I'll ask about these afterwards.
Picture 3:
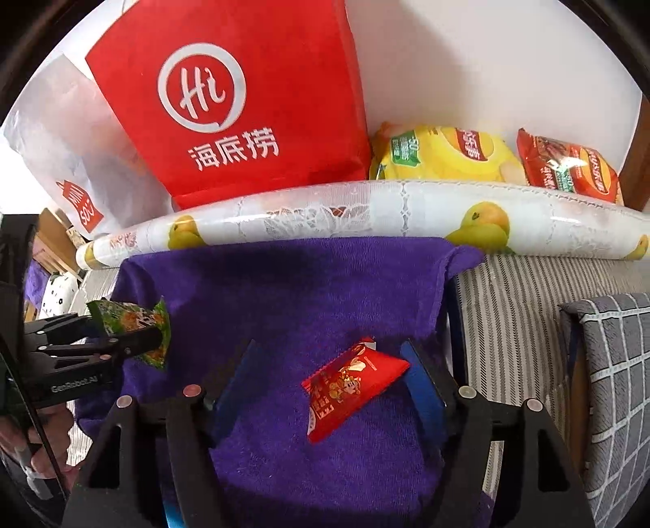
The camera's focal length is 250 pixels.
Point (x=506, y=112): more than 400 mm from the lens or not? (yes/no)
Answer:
No.
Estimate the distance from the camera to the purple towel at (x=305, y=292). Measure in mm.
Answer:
189
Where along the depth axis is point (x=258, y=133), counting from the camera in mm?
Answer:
168
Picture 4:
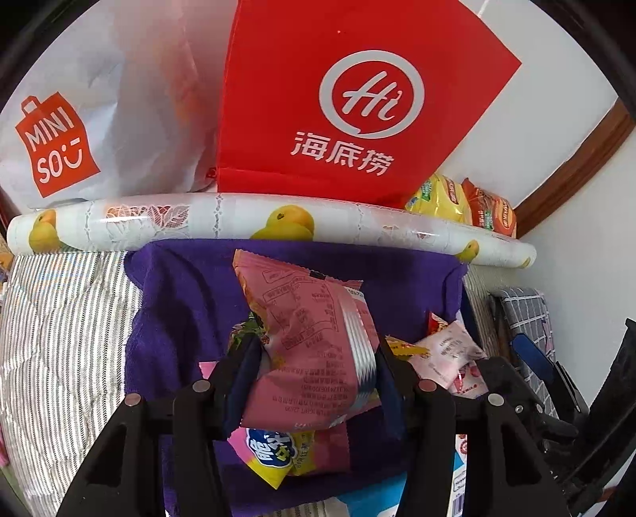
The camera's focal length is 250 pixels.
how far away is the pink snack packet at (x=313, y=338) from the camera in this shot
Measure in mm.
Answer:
91
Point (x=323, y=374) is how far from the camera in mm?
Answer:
86
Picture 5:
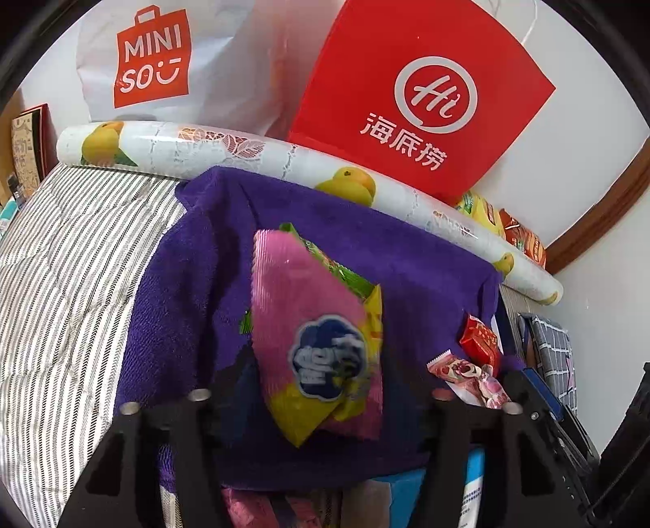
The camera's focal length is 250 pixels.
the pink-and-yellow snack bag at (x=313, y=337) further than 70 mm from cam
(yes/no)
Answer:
Yes.
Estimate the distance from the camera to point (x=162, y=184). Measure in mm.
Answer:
191
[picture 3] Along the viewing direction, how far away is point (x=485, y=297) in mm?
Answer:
169
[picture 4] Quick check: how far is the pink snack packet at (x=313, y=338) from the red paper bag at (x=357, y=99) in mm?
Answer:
171
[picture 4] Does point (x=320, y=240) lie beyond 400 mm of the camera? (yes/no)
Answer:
No.
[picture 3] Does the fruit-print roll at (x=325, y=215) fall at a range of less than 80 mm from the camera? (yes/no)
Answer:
No.
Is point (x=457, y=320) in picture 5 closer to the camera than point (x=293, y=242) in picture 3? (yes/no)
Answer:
No.
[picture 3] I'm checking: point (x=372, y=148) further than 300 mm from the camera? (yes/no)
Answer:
No.
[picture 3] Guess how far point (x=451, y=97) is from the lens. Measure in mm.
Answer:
203
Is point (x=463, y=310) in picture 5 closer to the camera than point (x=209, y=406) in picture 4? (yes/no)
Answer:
No.
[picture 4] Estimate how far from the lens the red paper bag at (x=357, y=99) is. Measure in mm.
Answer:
148
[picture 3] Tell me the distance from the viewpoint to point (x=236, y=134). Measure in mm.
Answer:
170
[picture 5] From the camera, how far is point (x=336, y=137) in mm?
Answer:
222
